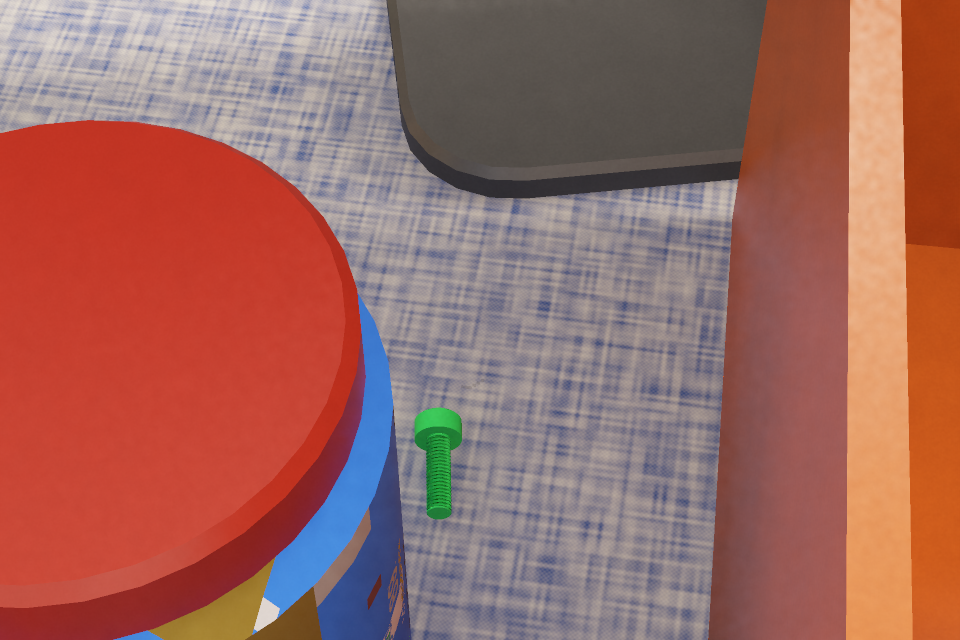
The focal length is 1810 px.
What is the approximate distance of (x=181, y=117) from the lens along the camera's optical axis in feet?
1.39

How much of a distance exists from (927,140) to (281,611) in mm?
189

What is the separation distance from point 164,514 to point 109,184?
5.7 centimetres

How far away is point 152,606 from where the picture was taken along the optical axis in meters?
0.23

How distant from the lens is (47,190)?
0.26 meters

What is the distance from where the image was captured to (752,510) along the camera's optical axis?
26.4cm

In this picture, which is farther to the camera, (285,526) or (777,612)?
(285,526)

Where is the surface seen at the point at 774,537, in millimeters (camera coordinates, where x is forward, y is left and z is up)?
(225, -37, -27)

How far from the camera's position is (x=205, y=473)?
23.0 centimetres

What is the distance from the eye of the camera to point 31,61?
43.3cm

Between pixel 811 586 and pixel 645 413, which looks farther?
pixel 645 413

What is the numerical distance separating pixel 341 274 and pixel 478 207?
15.8 centimetres

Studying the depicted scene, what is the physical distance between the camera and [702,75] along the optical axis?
0.41 metres

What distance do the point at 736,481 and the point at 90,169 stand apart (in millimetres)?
119

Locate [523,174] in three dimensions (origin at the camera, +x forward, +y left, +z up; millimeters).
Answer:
(399, -10, 32)

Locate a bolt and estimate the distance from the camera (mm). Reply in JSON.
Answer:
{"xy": [438, 446], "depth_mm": 358}

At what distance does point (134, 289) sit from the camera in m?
0.25

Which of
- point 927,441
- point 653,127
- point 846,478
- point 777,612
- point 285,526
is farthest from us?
point 653,127
